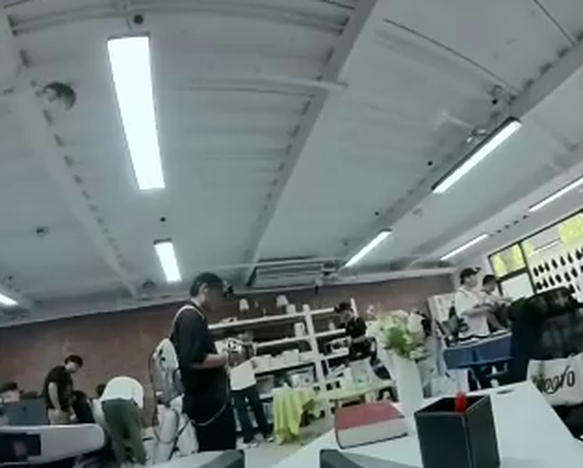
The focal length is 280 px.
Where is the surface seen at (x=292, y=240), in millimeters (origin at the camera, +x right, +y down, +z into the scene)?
(16, 99, 4526)

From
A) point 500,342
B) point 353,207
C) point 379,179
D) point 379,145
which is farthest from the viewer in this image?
point 353,207

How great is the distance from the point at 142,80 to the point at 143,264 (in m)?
3.371

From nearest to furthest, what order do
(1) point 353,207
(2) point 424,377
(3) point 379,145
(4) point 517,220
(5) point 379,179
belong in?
(2) point 424,377 → (3) point 379,145 → (5) point 379,179 → (1) point 353,207 → (4) point 517,220

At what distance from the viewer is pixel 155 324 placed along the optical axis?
450.2 cm

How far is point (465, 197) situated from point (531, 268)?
2012 millimetres

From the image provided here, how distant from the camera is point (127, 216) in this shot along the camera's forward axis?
9.799ft

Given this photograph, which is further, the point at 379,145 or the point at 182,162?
the point at 379,145

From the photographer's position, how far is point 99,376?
3.823m

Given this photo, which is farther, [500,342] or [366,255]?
[366,255]

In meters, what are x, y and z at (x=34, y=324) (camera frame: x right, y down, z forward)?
(-4.780, 1.354, 3.897)

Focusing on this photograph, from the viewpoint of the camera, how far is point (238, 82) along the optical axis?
2018 mm

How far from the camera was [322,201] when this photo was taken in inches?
145.81

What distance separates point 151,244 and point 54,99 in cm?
260.3

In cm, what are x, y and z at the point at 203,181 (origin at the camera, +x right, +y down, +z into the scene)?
(-88.3, -55.9, 286.5)

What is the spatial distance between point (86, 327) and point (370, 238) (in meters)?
5.124

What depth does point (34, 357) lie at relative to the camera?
361.9cm

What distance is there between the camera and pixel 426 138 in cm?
292.5

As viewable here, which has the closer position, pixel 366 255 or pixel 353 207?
pixel 353 207

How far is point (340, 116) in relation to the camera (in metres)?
2.522

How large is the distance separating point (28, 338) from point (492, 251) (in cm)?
888.1

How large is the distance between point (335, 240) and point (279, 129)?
2682 mm

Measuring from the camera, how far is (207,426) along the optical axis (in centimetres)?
132.7
